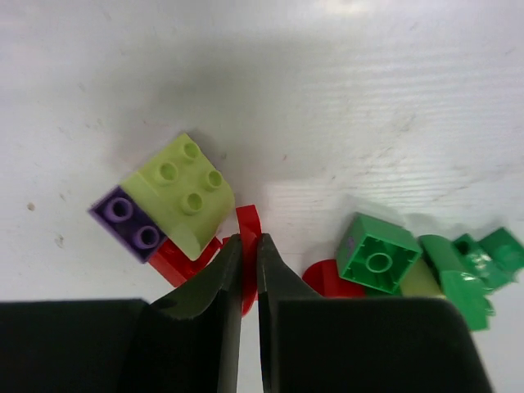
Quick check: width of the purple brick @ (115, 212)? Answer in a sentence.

That'd be about 1.6 centimeters.

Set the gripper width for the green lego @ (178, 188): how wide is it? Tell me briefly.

About 4.3 centimeters across.

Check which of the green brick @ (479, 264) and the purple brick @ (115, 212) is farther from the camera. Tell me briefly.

The green brick, by depth.

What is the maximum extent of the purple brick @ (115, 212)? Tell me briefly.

around 3.1 centimeters

